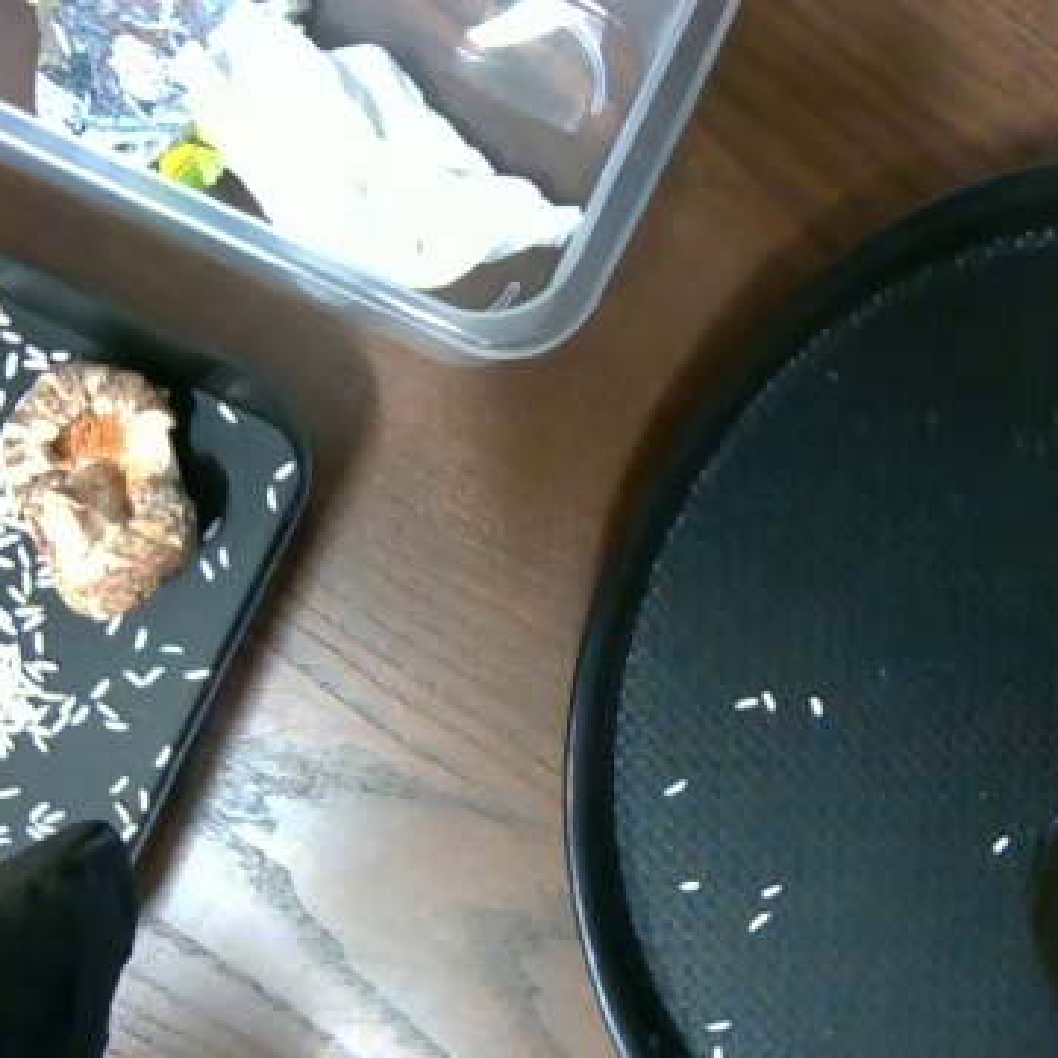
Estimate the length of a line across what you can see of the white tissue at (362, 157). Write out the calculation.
Actual span ≈ 5.2 cm
Edge pixels: (296, 239), (419, 89)
Span in pixels = √((419 − 296)² + (239 − 89)²) = 194 px
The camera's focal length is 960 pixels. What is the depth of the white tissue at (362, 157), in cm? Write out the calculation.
Depth = focal length × actual span / span in pixels = 960 × 5.2 / 194 = 25.7 cm
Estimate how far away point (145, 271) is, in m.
0.26
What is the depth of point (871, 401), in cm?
28.3
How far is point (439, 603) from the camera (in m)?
0.27
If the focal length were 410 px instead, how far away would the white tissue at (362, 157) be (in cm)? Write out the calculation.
Depth = focal length × actual span / span in pixels = 410 × 5.2 / 194 = 11.0 cm
